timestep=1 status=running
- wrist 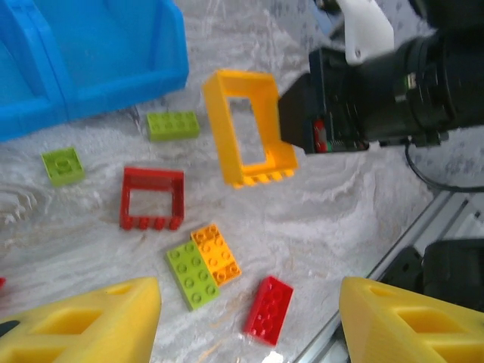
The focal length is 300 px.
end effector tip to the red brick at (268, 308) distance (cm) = 24.2
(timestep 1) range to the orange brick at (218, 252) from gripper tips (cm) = 23.5
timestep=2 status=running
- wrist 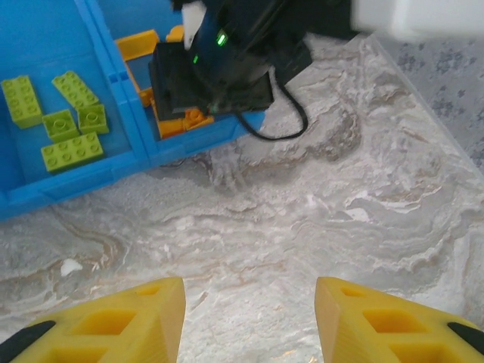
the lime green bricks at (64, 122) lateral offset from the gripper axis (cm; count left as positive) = 22.8
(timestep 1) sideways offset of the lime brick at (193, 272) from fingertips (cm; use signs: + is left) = 5.6
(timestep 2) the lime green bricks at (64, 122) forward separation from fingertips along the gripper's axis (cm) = 28.7
